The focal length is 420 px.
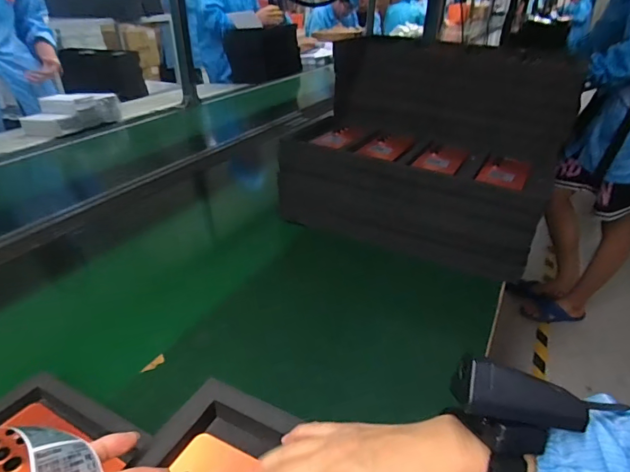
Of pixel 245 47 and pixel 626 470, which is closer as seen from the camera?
pixel 626 470

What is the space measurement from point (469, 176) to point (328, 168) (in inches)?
10.48

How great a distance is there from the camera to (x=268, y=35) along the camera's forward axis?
2.277 m

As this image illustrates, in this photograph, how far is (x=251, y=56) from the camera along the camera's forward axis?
231.9cm

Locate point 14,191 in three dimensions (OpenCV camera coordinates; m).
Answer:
(-1.170, -0.165, 1.661)

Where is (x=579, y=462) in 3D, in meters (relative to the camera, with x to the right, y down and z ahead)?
(0.155, 0.133, 0.235)

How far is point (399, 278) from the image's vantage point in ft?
2.880

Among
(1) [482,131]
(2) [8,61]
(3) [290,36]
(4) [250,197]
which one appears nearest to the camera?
(1) [482,131]

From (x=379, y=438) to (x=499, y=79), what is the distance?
814mm

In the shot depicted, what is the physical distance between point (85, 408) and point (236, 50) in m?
2.180

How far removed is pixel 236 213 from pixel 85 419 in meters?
1.781

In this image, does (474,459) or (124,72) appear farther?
(124,72)

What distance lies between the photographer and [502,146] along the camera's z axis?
84.9cm

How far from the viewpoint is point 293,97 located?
2.594m

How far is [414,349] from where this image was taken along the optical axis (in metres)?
0.889

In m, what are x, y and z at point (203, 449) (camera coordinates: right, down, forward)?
(-0.090, 0.172, 0.323)

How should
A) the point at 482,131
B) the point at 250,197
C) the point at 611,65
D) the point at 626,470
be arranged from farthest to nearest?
the point at 250,197, the point at 611,65, the point at 482,131, the point at 626,470

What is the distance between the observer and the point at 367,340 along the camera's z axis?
946 mm

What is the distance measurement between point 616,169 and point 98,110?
66.39 inches

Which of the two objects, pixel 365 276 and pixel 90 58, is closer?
pixel 365 276

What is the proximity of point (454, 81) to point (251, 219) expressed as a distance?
143.9 centimetres

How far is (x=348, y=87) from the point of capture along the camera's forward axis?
94.2cm

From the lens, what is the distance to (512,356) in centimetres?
150.0
